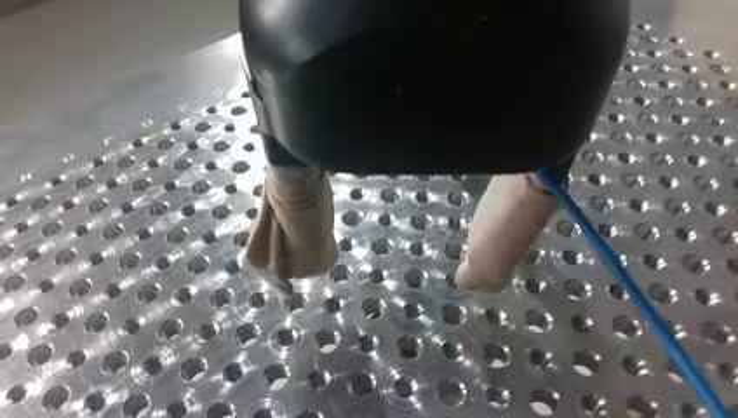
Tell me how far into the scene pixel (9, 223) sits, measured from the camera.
It's about 230 mm away.
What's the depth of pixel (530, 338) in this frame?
I'd estimate 176 mm.
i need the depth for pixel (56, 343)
I'd say 188 mm.
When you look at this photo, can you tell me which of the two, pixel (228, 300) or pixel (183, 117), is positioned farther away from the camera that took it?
Pixel (183, 117).
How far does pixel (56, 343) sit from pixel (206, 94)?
I'd say 151 mm.
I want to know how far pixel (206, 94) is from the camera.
About 286 mm.
